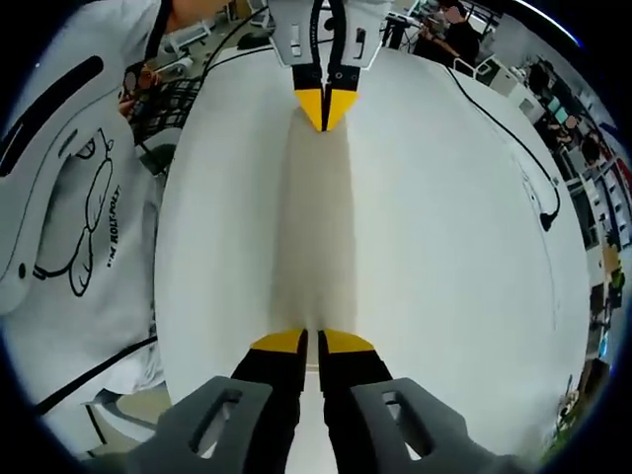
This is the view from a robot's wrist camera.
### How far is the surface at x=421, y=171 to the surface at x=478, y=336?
192 mm.

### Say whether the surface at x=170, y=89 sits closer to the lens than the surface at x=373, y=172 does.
No.

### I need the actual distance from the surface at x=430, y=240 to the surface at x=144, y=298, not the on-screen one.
283 mm.

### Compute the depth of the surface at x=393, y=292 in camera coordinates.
159 mm.

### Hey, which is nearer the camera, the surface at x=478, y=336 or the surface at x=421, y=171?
The surface at x=478, y=336.

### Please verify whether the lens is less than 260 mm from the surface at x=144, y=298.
Yes.

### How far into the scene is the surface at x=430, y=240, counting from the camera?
177 mm.

